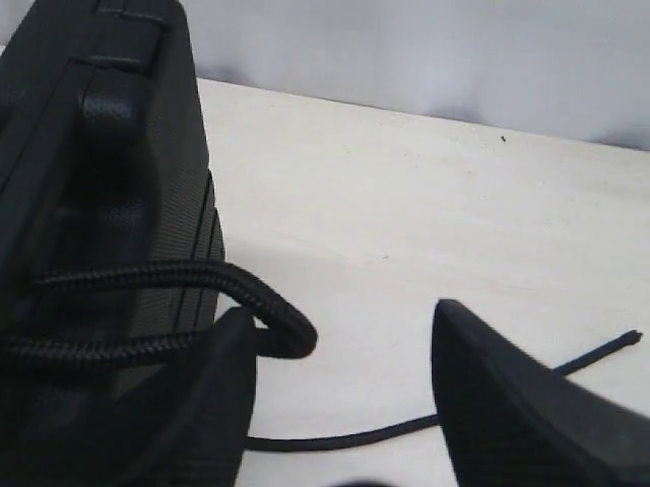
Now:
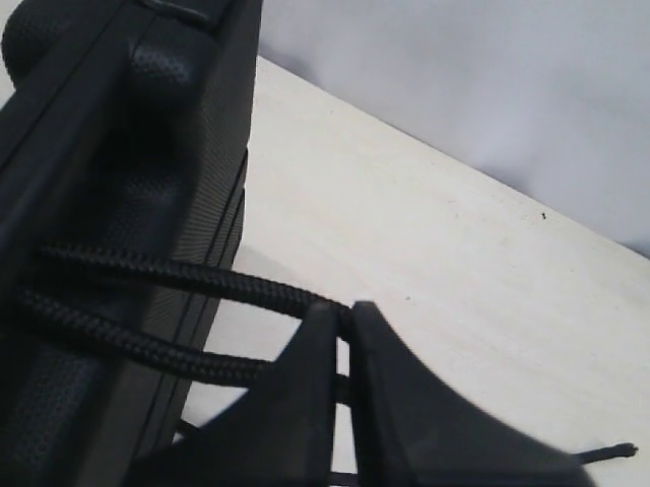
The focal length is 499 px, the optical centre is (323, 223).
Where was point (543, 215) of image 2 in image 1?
[503, 138]
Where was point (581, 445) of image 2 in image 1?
[585, 345]
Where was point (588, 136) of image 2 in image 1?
[515, 50]
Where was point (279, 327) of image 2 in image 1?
hidden
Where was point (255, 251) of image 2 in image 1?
[230, 256]
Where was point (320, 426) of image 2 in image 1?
on the gripper
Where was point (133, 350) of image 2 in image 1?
moved
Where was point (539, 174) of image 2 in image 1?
[486, 100]
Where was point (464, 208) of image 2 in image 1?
[422, 156]
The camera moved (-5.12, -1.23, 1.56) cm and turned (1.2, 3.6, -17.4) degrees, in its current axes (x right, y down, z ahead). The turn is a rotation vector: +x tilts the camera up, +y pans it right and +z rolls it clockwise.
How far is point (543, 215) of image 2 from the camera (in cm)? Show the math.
In image 1: (503, 138)
Lens distortion: small
Without the rotation = (503, 138) rotated by (-1.2, -3.6, 17.4) degrees = (483, 202)
Disparity in x = 483 - 543 = -60 px
Pixels from centre = 483 - 323 = 160 px
Depth = (focal length * move right - pixels from centre * move ahead) / disparity = (499 * (-5.12) - 160 * 1.56) / (-60) = (-2554.88 - 249.6) / (-60) = -2804.48 / (-60) = 46.7 cm
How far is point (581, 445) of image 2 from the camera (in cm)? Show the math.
In image 1: (585, 345)
Lens distortion: small
Without the rotation = (585, 345) rotated by (-1.2, -3.6, 17.4) degrees = (500, 419)
Disparity in x = 500 - 581 = -81 px
Pixels from centre = 500 - 323 = 177 px
Depth = (focal length * move right - pixels from centre * move ahead) / disparity = (499 * (-5.12) - 177 * 1.56) / (-81) = (-2554.88 - 276.12) / (-81) = -2831 / (-81) = 35.0 cm
